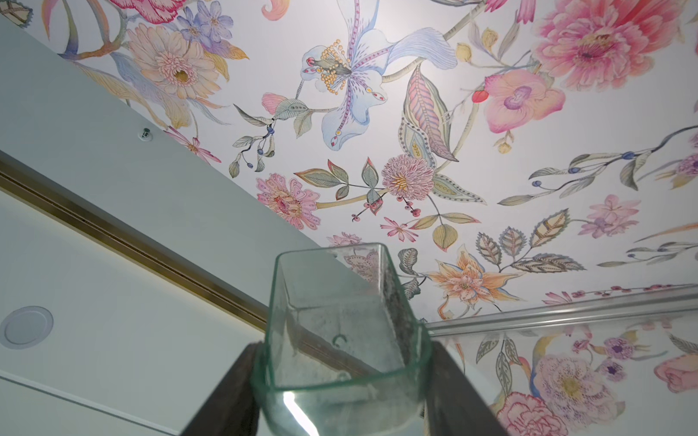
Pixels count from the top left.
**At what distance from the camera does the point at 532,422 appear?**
64.4 cm.

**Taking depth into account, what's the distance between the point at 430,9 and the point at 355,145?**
21.0 cm.

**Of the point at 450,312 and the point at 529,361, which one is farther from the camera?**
The point at 450,312.

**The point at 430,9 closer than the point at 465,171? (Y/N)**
Y.

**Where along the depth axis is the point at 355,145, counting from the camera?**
47.6 cm.

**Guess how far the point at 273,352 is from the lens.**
9.9 cm.

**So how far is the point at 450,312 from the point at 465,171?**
50.2 cm.

